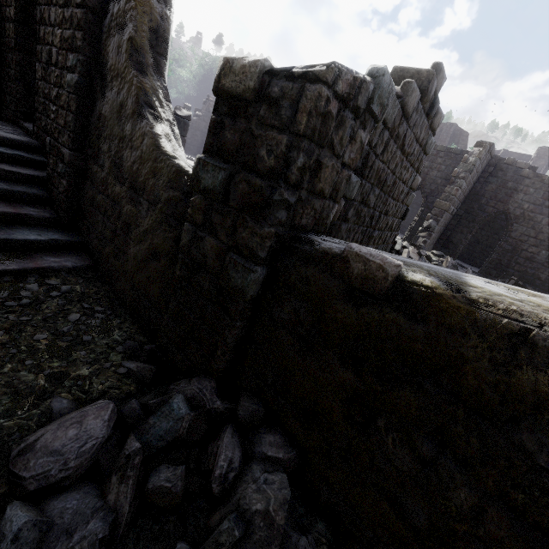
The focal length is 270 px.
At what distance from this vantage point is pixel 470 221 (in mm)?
17969

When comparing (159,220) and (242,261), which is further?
(159,220)

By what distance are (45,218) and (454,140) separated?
4443 cm

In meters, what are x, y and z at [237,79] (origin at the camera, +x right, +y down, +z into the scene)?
(-0.38, -1.99, 2.80)

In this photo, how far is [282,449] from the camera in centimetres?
313

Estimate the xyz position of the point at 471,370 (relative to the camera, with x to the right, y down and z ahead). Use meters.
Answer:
(1.57, 0.76, 2.19)

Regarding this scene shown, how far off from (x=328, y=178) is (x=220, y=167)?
124 cm

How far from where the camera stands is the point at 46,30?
6.88m

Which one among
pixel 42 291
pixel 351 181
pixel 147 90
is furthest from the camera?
pixel 42 291

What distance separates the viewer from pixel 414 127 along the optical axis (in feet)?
18.0

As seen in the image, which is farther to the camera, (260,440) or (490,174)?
(490,174)

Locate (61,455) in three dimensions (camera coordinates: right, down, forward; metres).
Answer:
(-2.11, 1.79, 2.71)

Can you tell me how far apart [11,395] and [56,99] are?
617 centimetres

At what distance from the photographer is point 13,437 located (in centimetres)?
296

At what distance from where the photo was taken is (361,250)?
2.62 metres

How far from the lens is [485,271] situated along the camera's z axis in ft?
58.2

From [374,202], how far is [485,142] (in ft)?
45.4

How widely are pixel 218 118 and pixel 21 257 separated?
509 centimetres

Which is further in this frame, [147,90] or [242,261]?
[147,90]

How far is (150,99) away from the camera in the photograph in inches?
192

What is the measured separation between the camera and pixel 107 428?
297 cm

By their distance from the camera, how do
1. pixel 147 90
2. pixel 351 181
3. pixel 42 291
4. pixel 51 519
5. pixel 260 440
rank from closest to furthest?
pixel 51 519, pixel 260 440, pixel 351 181, pixel 147 90, pixel 42 291

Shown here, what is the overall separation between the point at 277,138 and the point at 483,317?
2.34 meters
